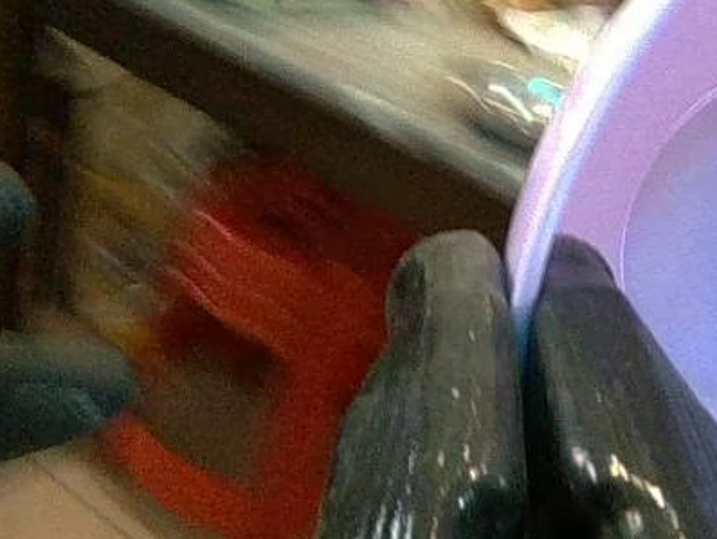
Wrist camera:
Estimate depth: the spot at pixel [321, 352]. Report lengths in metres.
The spot at pixel [321, 352] is at a depth of 0.86 m.
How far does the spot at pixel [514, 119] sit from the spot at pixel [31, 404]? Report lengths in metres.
The straight-line distance between the spot at pixel [31, 404] and the spot at pixel [514, 119] is 0.49 m.
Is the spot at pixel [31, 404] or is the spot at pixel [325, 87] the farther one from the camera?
Of the spot at pixel [31, 404] and the spot at pixel [325, 87], the one farther from the camera is the spot at pixel [325, 87].
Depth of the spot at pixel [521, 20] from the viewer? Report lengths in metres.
The camera sees the spot at pixel [521, 20] at a depth of 0.97 m.
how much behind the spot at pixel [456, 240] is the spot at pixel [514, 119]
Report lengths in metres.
The offset in depth of the spot at pixel [514, 119] relative to the spot at pixel [456, 240] is 0.49 m.
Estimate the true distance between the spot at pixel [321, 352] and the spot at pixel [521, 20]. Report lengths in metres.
Taking depth into account, the spot at pixel [321, 352] and the spot at pixel [521, 20] are 0.52 m apart.
